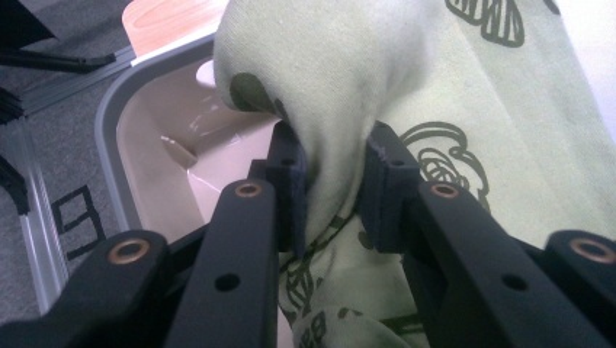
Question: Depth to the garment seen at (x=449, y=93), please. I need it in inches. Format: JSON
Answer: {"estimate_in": 4.6}

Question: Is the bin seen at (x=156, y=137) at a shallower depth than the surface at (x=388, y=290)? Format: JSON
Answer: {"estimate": false}

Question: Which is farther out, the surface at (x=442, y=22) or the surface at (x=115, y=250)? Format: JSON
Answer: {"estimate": "surface at (x=442, y=22)"}

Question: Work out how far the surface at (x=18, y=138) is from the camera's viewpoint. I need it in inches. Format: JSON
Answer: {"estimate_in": 39.6}

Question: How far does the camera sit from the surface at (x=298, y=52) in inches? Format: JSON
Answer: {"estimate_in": 3.6}

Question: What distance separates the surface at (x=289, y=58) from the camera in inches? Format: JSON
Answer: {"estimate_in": 3.6}

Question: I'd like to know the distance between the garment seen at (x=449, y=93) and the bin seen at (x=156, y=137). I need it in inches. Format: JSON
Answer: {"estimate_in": 6.6}

